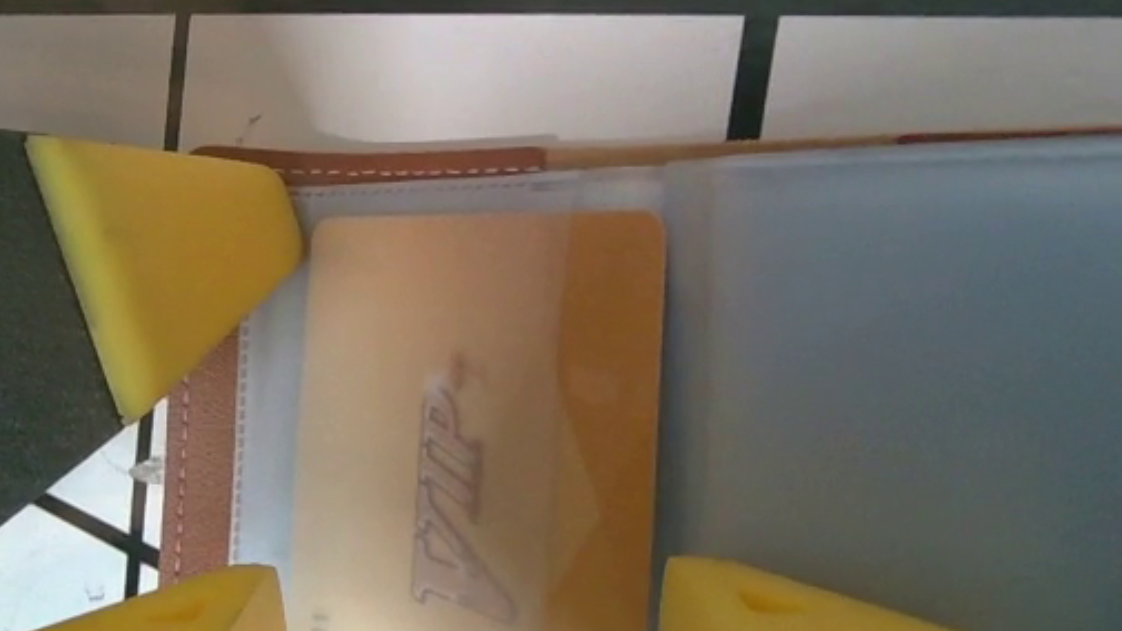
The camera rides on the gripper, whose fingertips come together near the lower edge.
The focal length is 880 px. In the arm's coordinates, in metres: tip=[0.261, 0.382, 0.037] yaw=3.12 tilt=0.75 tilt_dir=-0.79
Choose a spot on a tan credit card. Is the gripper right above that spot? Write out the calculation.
Tan credit card: pixel (476, 409)
Going straight down, the gripper lands at: (549, 565)
Error right in the image ≈ -0.009 m
Error up in the image ≈ 0.019 m
Image right, in the arm's axes = (cos(yaw), sin(yaw)) = (cos(3.12), sin(3.12)) = (-1.000, 0.022)
Image up, in the arm's axes = (-sin(yaw), cos(yaw)) = (-0.022, -1.000)
Move = error right · image right + error up · image up = -0.009 · (-1.000, 0.022) + 0.019 · (-0.022, -1.000) = (0.009, -0.019) m
Target = tip + move = (0.261, 0.382) + (0.009, -0.019) = (0.270, 0.363) m
Length of the move = √(0.009² + (-0.019)²) = 0.021 m
Lined up (within 0.02 m)? 0.021 ≥ 0.02, so no
